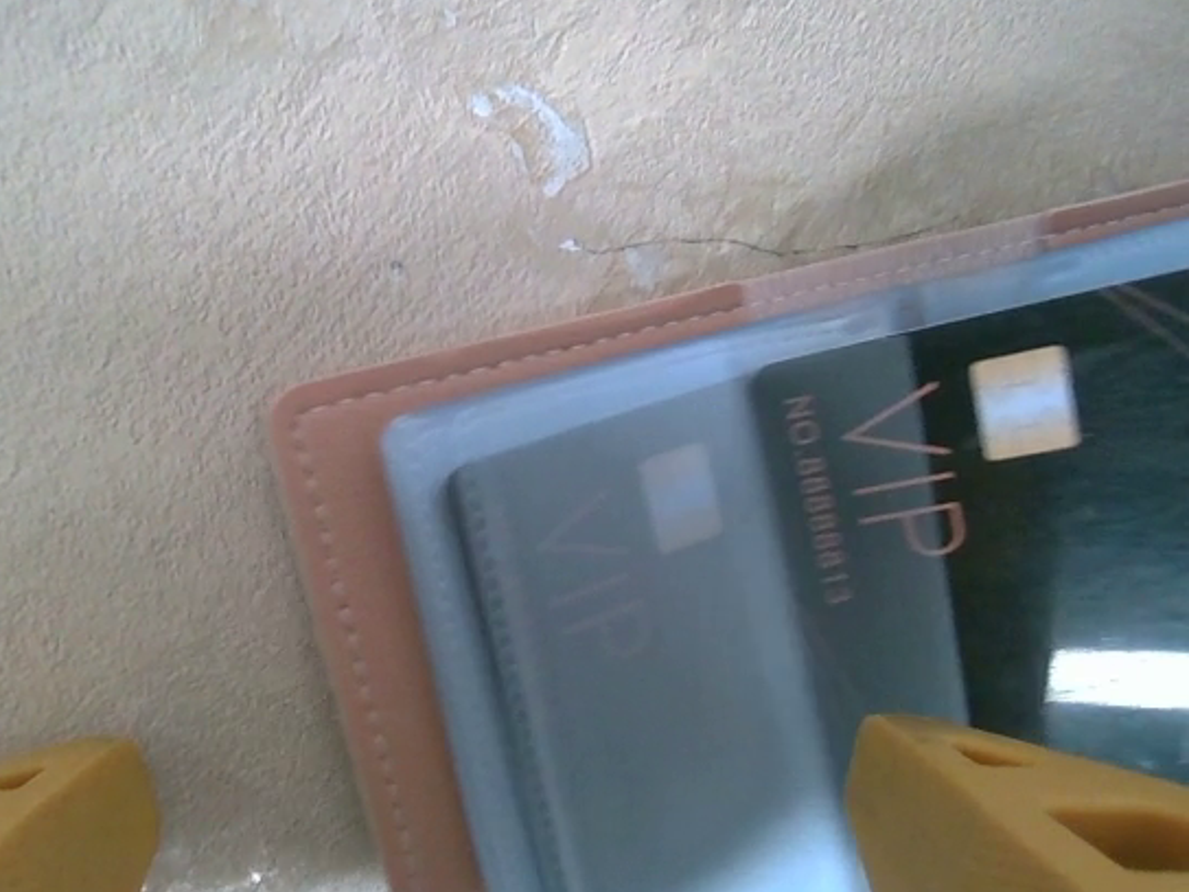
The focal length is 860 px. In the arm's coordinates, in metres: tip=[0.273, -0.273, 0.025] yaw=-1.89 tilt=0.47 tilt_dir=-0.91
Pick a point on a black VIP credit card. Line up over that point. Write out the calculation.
Black VIP credit card: pixel (982, 474)
Spot straight below the gripper: (485, 757)
Offset right in the picture ≈ 0.068 m
Offset up in the picture ≈ 0.030 m
Picture right, in the arm's axes = (cos(yaw), sin(yaw)) = (cos(-1.89), sin(-1.89)) = (-0.314, -0.949)
Picture up, in the arm's axes = (-sin(yaw), cos(yaw)) = (0.949, -0.314)
Move = offset right * picture right + offset up * picture up = 0.068 * (-0.314, -0.949) + 0.030 * (0.949, -0.314) = (0.007, -0.074) m
New position = tip + move = (0.273, -0.273) + (0.007, -0.074) = (0.280, -0.347) m
Length of the move = sqrt(0.007^2 + (-0.074)^2) = 0.074 m
Lined up before the move (within 0.02 m)? 0.074 >= 0.02, so no
